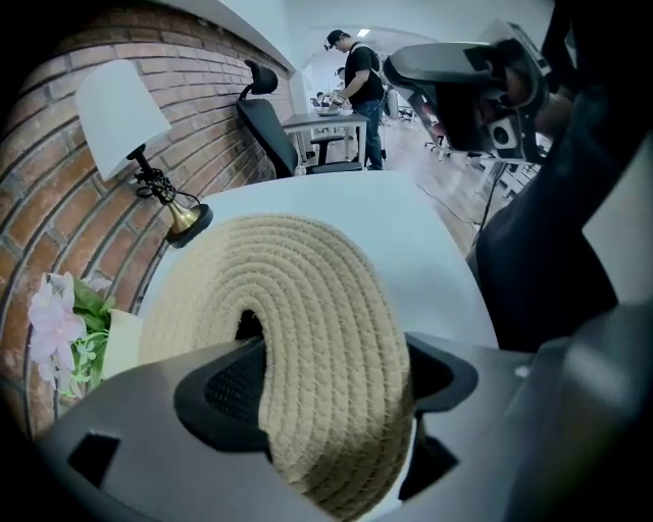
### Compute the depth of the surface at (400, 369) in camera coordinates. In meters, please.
0.056

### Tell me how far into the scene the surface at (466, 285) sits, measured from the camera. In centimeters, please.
17.1

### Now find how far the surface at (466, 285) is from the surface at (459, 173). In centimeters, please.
293.2

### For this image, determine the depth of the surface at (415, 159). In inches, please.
83.1

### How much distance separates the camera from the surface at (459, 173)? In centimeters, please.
184.5

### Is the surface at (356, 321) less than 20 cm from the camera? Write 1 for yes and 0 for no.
1

